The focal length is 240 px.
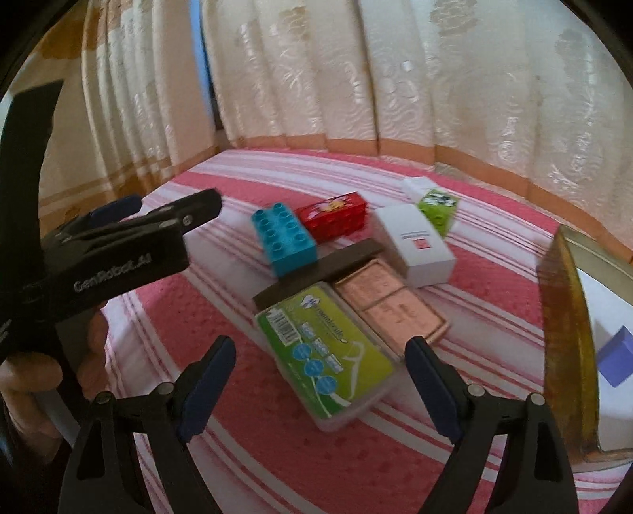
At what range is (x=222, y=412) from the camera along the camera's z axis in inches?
4.63

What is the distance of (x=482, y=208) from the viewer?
242 millimetres

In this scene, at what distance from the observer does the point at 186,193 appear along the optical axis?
1.171 feet

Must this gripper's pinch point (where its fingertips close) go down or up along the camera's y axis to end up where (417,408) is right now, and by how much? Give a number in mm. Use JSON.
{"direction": "down", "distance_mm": 38}

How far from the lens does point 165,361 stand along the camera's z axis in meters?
0.14

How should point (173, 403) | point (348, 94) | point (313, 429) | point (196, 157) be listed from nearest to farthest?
point (173, 403) < point (313, 429) < point (348, 94) < point (196, 157)

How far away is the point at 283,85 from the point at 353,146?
176 millimetres

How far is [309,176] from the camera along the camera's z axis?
1.080 ft

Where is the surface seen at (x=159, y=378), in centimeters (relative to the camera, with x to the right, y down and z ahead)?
(-11.2, 7.5, 13.2)

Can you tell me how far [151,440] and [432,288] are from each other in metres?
0.18

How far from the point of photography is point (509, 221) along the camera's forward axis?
223 millimetres

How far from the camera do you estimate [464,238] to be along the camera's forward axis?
206 millimetres

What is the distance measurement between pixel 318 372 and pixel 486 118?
1.157 ft

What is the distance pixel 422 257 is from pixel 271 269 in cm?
11.9

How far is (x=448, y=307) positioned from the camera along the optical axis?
15.5 centimetres

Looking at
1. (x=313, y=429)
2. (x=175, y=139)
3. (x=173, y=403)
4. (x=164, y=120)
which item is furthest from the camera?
(x=175, y=139)

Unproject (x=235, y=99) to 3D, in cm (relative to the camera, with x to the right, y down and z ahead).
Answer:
(-17.8, -37.1, 40.1)

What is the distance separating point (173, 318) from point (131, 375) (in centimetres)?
6.1

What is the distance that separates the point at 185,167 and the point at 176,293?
1.372 feet

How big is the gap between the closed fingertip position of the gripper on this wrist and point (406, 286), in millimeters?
65

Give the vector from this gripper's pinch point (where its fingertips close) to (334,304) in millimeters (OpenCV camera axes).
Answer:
(8, -19, 6)

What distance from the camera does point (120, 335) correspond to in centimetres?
15.9

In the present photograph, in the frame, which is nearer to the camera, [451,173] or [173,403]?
[173,403]

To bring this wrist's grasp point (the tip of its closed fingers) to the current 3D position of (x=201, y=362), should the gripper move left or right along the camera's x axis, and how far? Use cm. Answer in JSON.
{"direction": "left", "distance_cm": 4.7}

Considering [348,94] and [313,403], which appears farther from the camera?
[348,94]

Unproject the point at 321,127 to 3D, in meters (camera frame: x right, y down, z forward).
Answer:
(0.004, -0.256, 0.378)

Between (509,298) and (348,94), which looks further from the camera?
(348,94)
